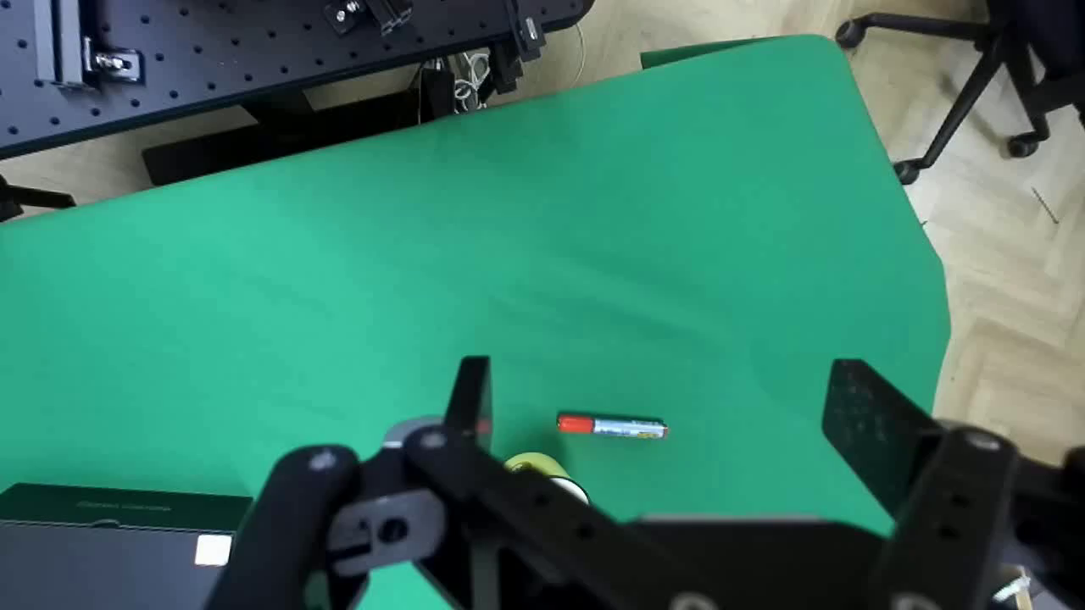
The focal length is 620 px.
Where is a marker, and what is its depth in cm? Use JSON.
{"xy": [574, 424], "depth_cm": 68.1}
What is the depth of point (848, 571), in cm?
8.6
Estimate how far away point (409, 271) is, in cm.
62.9
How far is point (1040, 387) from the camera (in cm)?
207.4
